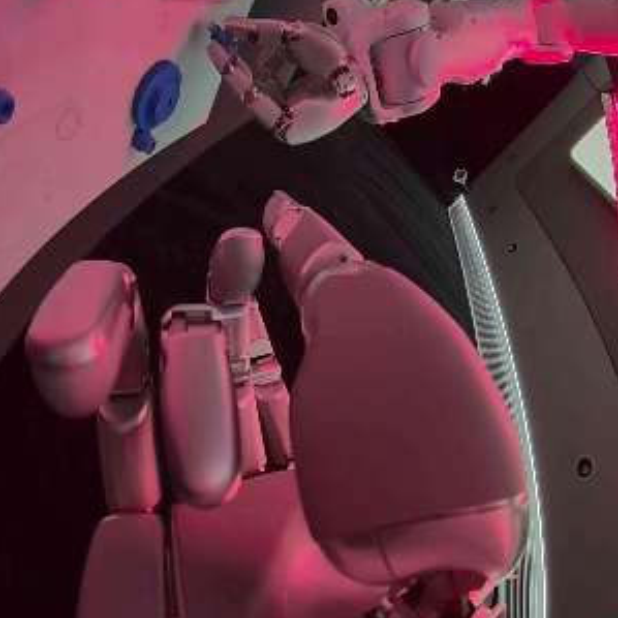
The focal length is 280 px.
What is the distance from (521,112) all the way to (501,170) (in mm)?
733

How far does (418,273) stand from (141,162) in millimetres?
1705

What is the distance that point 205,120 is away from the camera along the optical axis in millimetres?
379

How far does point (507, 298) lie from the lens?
1.859m

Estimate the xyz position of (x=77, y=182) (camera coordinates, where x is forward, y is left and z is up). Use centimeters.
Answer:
(19.0, 20.9, 9.0)

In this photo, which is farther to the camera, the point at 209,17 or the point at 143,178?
the point at 143,178

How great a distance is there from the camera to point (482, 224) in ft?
7.989

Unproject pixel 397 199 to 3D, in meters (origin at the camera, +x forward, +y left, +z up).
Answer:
(2.006, -0.682, 0.674)

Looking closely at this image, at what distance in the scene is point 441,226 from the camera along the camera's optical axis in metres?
2.579

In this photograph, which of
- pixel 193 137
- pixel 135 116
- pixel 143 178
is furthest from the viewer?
pixel 193 137

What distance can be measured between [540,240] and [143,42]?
100.45 inches

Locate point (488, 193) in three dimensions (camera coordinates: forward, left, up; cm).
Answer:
(251.9, -193.3, 99.5)

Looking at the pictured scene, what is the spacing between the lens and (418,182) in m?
2.638

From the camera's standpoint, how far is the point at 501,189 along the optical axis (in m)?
2.358

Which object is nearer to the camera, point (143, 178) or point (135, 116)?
point (135, 116)

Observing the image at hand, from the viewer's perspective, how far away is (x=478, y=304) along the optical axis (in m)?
2.133

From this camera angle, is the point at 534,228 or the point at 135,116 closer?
the point at 135,116

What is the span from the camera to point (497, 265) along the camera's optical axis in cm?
208.7

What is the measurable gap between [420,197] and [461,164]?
89.2 centimetres

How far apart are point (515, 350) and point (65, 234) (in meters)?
2.228

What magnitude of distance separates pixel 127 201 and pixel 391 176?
2.171 meters

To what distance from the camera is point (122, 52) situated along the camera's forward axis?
151mm

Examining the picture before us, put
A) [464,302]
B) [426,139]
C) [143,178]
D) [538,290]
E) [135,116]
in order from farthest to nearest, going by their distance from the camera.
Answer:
1. [426,139]
2. [464,302]
3. [538,290]
4. [143,178]
5. [135,116]
